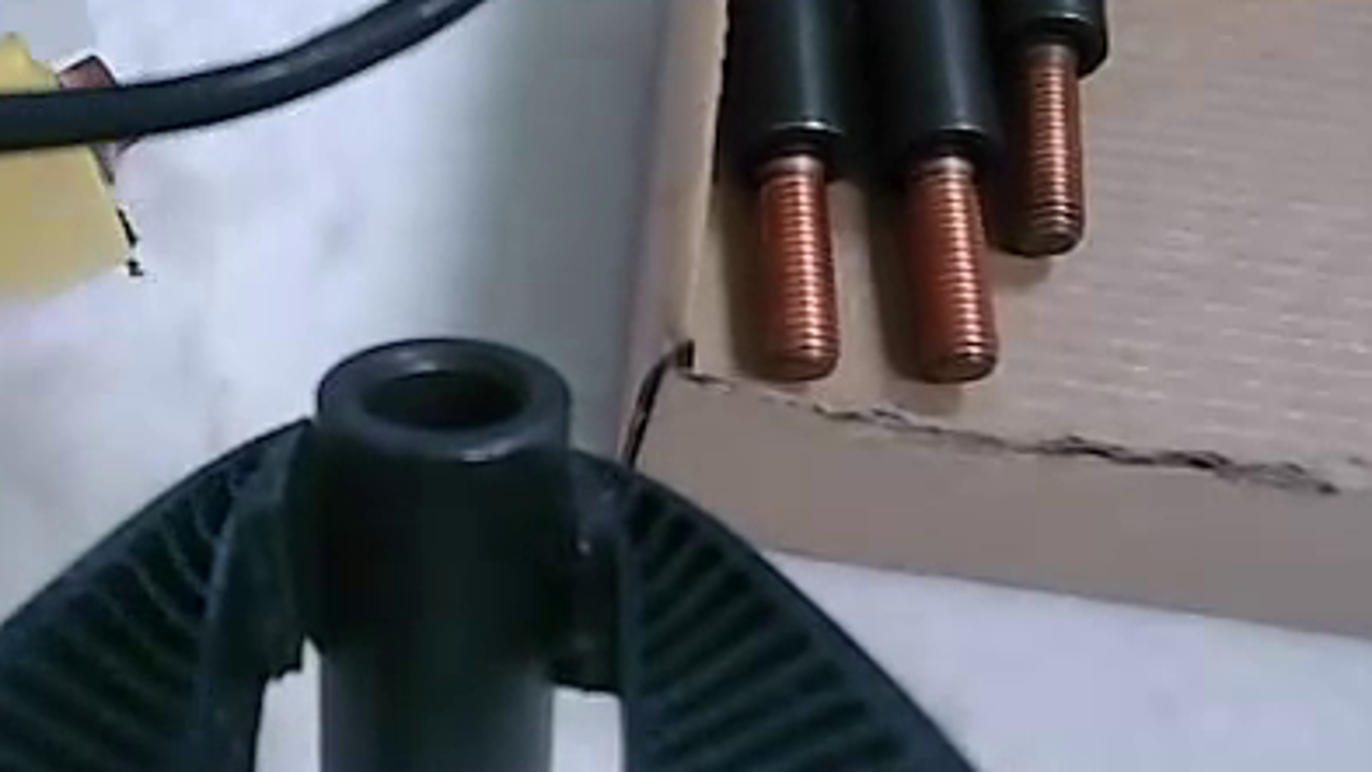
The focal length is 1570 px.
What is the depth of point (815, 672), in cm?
9.9
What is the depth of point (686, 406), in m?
0.17
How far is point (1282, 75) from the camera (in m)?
0.24
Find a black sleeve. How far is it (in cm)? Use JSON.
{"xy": [445, 609], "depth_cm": 11.9}
